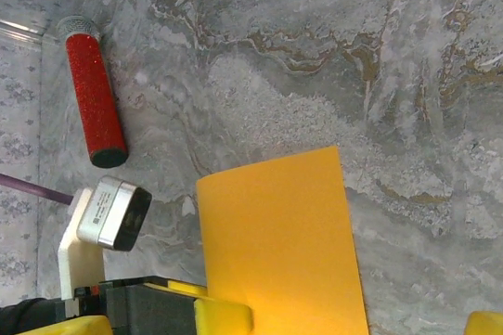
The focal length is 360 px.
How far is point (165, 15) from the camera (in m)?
0.374
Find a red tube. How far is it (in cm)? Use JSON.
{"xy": [103, 134], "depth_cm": 40.1}
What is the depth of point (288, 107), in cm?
24.6
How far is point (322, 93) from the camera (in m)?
0.226
